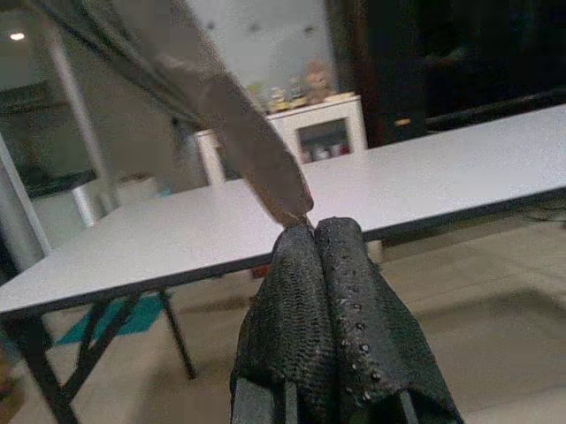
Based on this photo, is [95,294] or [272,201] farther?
[95,294]

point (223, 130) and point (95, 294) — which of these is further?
point (95, 294)

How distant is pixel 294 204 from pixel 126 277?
1.935 feet

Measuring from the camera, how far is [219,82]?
102 mm

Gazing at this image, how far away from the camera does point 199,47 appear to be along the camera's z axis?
0.332 feet

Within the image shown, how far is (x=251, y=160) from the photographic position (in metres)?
0.109

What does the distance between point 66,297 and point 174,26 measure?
2.073ft

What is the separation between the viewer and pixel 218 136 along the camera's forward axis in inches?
4.29

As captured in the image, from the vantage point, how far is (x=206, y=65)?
3.99 inches

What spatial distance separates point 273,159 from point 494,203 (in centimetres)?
55.0

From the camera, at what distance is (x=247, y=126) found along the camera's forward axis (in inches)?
4.17

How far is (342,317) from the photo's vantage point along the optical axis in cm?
6.2

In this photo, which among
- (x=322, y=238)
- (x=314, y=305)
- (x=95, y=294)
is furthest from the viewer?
(x=95, y=294)

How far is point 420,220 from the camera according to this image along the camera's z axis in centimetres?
55.7

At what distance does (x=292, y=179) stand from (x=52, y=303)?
650 millimetres

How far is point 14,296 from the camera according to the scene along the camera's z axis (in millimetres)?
664

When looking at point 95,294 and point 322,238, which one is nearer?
point 322,238

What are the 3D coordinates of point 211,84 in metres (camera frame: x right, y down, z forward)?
(-0.021, -0.037, 0.102)

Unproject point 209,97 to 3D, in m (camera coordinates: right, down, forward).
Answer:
(-0.022, -0.033, 0.104)

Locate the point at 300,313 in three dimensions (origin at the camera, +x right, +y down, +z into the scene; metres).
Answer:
(0.002, 0.017, 0.063)

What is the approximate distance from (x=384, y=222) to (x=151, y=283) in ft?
1.273

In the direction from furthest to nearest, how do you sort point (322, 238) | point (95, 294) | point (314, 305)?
point (95, 294)
point (322, 238)
point (314, 305)

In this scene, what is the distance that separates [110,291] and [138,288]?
0.047m
